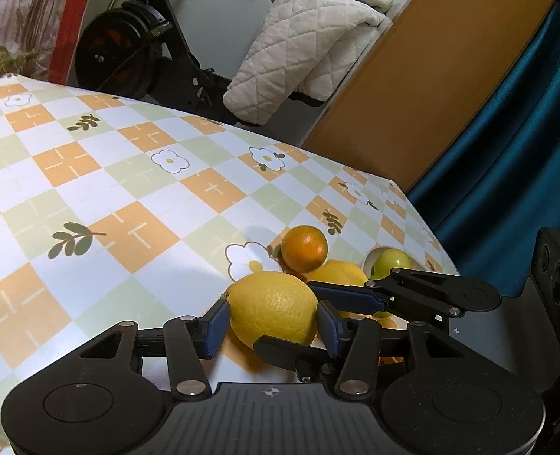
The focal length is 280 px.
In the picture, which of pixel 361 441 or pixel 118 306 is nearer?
pixel 361 441

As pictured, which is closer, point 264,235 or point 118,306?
point 118,306

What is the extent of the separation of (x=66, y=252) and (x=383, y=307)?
0.733 ft

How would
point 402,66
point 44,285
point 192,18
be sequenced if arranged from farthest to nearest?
point 192,18
point 402,66
point 44,285

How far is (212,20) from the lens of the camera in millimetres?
984

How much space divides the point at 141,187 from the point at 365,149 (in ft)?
1.97

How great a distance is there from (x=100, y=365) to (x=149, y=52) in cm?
113.5

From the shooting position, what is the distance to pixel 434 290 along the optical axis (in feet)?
0.53

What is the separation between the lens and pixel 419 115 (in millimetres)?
604

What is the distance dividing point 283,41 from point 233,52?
56.3 cm

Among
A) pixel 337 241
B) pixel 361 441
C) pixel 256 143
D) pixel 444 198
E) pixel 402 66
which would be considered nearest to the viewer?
pixel 361 441

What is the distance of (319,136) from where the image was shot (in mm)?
688

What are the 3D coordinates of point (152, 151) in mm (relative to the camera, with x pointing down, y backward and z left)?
(-85, -276, 140)

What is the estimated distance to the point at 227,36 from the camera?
1031 millimetres

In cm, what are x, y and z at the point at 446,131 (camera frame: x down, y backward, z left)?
(-25.8, -61.3, -44.1)

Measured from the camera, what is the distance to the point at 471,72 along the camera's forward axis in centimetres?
49.8

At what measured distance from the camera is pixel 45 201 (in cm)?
16.4

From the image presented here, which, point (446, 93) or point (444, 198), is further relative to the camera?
point (444, 198)

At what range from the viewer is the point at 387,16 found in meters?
0.69

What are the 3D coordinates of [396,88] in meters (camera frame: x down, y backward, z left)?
(-0.341, -0.575, -0.284)

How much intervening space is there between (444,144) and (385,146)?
0.17 meters

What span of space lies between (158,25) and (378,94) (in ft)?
2.71

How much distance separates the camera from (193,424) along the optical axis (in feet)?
0.14
